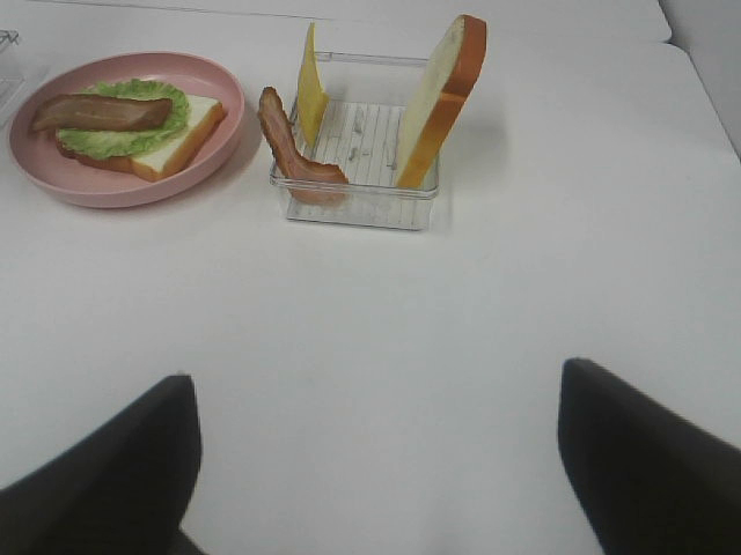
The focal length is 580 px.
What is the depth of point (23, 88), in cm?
59.2
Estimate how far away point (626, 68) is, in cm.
61.8
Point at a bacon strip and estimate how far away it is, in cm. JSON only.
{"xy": [94, 112], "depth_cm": 51.9}
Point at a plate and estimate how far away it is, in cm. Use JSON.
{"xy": [75, 184], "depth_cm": 49.1}
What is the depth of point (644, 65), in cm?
62.1
